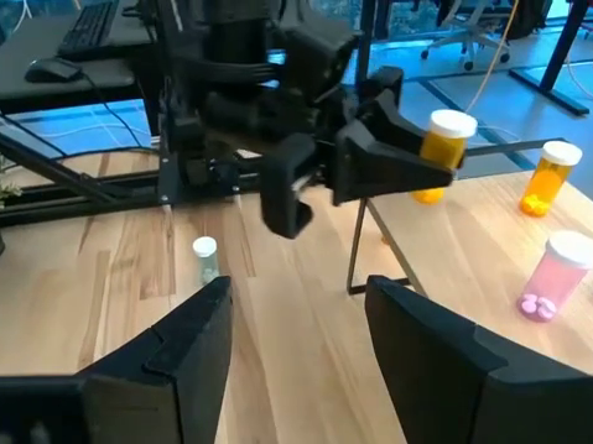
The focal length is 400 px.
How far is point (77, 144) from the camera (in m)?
0.797
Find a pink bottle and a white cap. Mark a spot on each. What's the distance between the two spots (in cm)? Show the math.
Pink bottle: pixel (572, 257), depth: about 23.6 cm
White cap: pixel (453, 124), depth: about 28.4 cm
Difference across the image: about 10.3 cm
Depth difference = 28.4 - 23.6 = 4.8 cm
Distance = sqrt(difference across the image^2 + depth difference^2) = sqrt(10.3^2 + 4.8^2) = 11.4 cm
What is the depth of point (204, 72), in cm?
33.1
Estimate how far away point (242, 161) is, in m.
0.664
